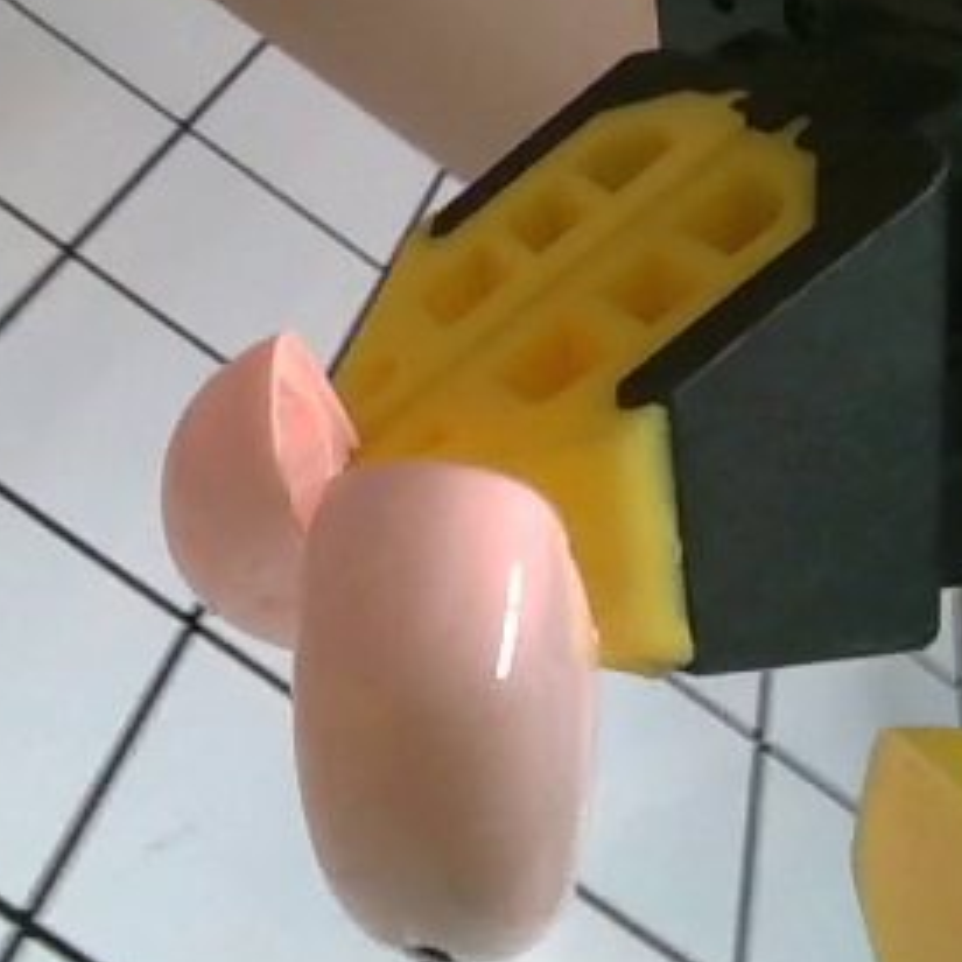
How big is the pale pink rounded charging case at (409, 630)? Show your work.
Actual size ≈ 5.4 cm
Opposite edges: (273, 342), (548, 924)
Apparent size = √((548 - 273)² + (924 - 342)²) = 644 px
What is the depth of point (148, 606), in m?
0.40
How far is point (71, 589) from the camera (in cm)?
38.9
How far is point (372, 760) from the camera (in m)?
0.10
